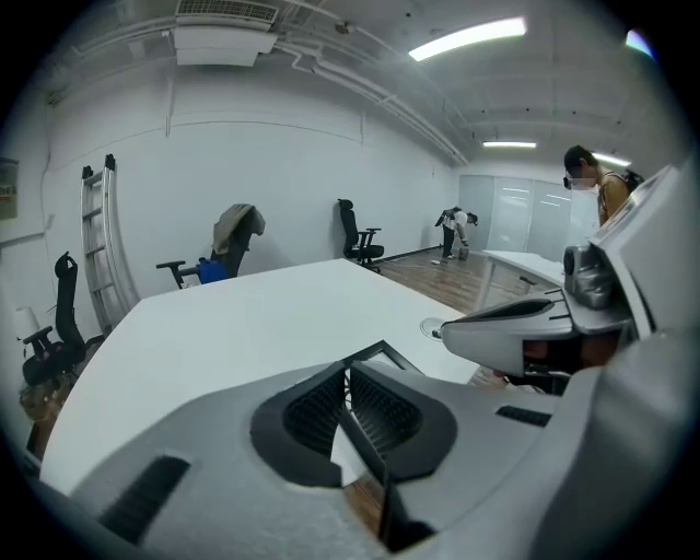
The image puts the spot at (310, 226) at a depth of 7.1 feet.
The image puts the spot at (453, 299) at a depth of 6.2 feet.
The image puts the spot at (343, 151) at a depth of 6.8 feet.
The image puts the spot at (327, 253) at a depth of 8.1 feet.
